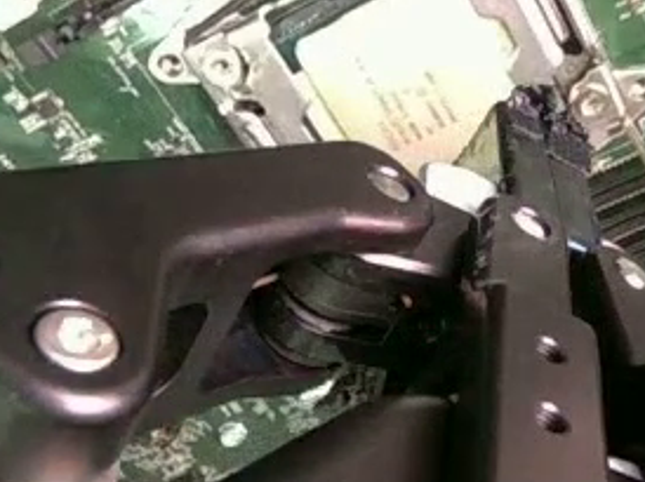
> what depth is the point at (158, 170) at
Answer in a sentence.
I'd estimate 10 cm.
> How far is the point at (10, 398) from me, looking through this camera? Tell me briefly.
About 7 cm.
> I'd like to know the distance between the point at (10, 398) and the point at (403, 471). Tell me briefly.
About 3 cm, straight-line.
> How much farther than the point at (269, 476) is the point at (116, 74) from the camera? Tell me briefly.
Just about 15 cm.
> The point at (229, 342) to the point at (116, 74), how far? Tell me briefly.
Looks like 13 cm.
